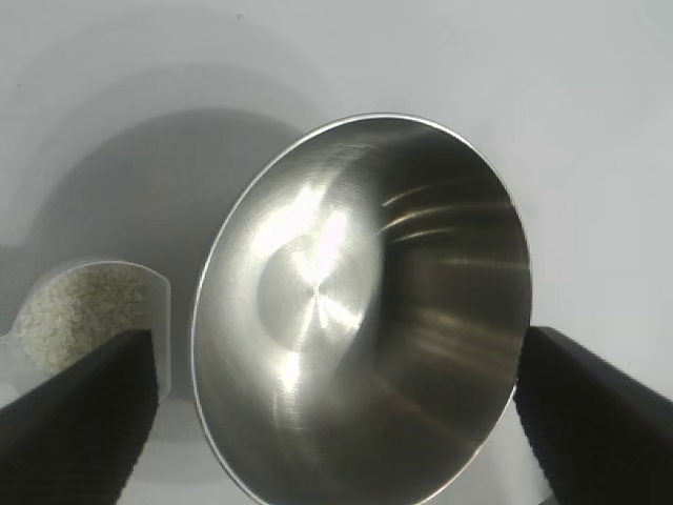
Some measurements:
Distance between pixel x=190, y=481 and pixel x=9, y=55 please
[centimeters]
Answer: 25.6 centimeters
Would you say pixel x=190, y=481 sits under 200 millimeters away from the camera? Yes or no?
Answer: no
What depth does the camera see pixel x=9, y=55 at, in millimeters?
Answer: 278 millimeters
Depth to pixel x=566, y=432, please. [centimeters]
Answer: 9.8 centimeters
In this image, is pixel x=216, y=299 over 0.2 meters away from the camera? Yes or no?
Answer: yes
